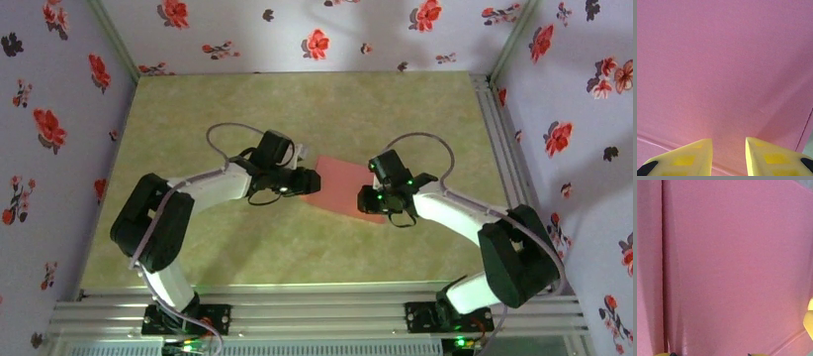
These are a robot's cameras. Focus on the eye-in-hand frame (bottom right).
[request] If the hand keeps moving straight where it points, how far until the fingertips are level with the box located at (x=736, y=261) (m)? Answer in JSON.
[reply] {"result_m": 0.047}
[request] What planar nudge makes the fingers point straight at the box located at (x=736, y=261) (m)? Answer in JSON. Count right and down as positive.
[reply] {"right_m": 0.014, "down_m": -0.022}
